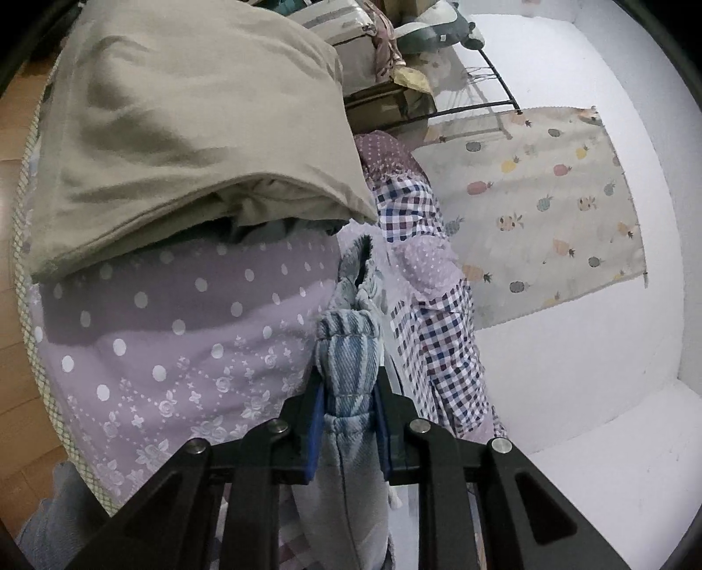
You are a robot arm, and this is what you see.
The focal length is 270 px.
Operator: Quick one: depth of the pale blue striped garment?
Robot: around 109 millimeters
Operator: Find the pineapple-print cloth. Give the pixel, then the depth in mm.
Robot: [548, 205], 1098 millimeters
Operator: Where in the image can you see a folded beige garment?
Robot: [189, 131]
